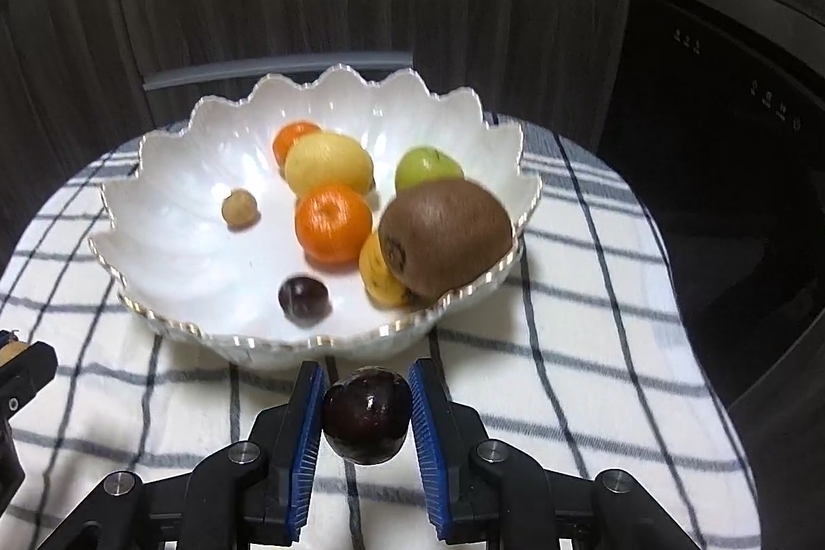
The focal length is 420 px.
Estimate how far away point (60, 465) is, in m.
0.176
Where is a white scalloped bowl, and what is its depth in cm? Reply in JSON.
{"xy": [169, 231], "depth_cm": 28.3}
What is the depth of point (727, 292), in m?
0.396
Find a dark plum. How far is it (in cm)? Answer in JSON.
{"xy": [365, 414], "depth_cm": 10.2}
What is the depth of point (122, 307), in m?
0.262
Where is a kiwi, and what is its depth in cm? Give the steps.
Location: (446, 237)
Edges: (385, 264), (501, 202)
Apparent size = √((501 − 385)² + (264 − 202)²) = 132 px
Actual size ≈ 6.1 cm
Depth = focal length × actual size ÷ apparent size = 420 × 6.1 ÷ 132 = 19.4 cm
